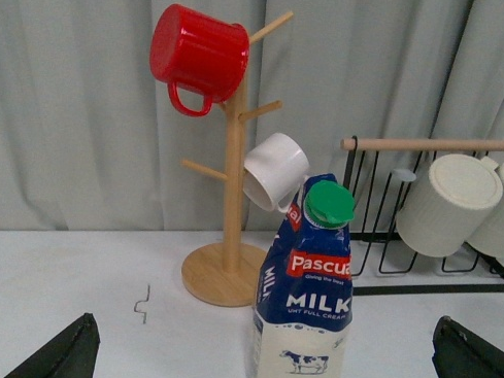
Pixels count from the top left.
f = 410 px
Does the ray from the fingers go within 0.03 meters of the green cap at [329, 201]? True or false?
false
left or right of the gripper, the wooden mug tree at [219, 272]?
left
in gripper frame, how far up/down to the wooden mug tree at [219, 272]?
23.6 centimeters down
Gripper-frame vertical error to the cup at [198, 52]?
2.8 centimeters up
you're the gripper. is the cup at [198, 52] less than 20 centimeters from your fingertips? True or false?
false
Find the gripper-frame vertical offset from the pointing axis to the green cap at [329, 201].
4.6 centimeters down
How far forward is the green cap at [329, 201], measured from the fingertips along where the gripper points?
16.3 centimeters
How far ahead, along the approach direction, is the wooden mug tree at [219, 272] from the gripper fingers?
35.1 centimeters
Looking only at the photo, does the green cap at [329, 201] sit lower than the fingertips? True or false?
false
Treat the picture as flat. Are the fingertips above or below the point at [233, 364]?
above
